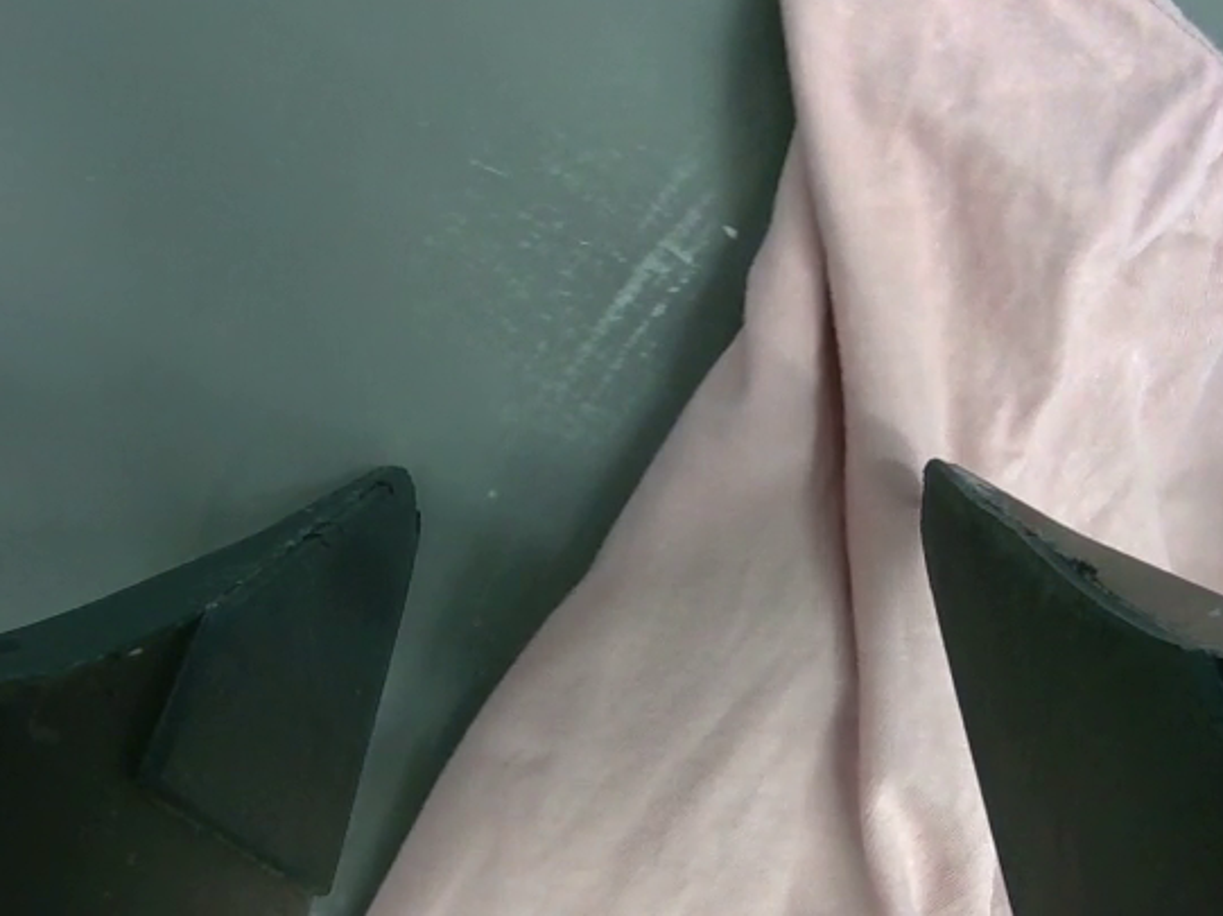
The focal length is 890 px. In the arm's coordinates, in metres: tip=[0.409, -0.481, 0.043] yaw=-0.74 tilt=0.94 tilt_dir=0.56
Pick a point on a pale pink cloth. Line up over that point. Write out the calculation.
Pale pink cloth: pixel (1050, 270)
Spot straight below the gripper: (652, 484)
Error right in the picture ~ 0.073 m
Error up in the picture ~ 0.039 m
Picture right, in the arm's axes = (cos(yaw), sin(yaw)) = (cos(-0.74), sin(-0.74)) = (0.738, -0.674)
Picture up, in the arm's axes = (-sin(yaw), cos(yaw)) = (0.674, 0.738)
Move = error right * picture right + error up * picture up = 0.073 * (0.738, -0.674) + 0.039 * (0.674, 0.738) = (0.080, -0.020) m
New position = tip + move = (0.409, -0.481) + (0.080, -0.020) = (0.489, -0.501) m
Length of the move = sqrt(0.080**2 + (-0.020)**2) = 0.082 m
Lined up already (within 0.02 m)? 0.082 >= 0.02, so no
